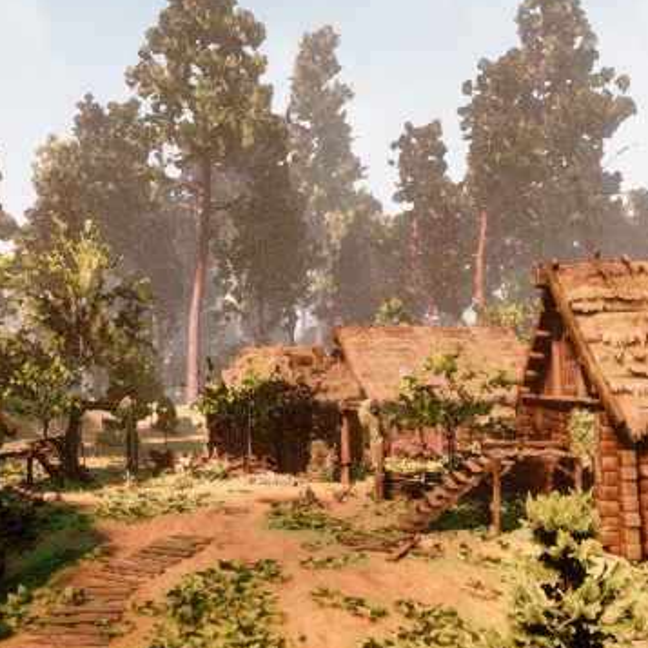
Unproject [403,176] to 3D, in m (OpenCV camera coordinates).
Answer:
(9.96, -19.24, 80.03)

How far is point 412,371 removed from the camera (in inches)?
1414

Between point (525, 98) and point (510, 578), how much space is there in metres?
73.2

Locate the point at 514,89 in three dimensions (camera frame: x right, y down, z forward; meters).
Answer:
(22.56, -28.31, 76.08)

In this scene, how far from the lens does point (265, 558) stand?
14404 millimetres

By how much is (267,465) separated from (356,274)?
53.5 m

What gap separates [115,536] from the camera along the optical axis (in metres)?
15.8

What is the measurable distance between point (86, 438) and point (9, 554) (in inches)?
1303

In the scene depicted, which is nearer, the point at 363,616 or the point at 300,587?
the point at 363,616

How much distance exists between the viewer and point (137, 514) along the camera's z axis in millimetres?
17454

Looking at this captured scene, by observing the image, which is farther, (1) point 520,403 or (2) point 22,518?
(1) point 520,403

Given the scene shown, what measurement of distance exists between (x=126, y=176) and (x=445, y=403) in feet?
207

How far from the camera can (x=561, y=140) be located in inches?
3164

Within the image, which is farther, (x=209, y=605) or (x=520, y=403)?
(x=520, y=403)

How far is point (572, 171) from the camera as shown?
73.0 m

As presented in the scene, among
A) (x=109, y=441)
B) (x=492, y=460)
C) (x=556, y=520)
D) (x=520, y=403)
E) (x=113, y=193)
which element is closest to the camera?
(x=556, y=520)

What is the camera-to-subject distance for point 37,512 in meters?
17.4

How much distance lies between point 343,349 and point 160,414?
47.3ft

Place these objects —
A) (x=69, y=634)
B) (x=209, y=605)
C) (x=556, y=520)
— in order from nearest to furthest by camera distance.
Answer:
1. (x=556, y=520)
2. (x=69, y=634)
3. (x=209, y=605)

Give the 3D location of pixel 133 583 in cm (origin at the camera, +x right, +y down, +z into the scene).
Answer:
(-426, 577, 1216)

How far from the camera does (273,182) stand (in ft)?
232

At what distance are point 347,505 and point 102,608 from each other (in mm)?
11365

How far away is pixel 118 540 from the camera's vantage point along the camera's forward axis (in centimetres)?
1558
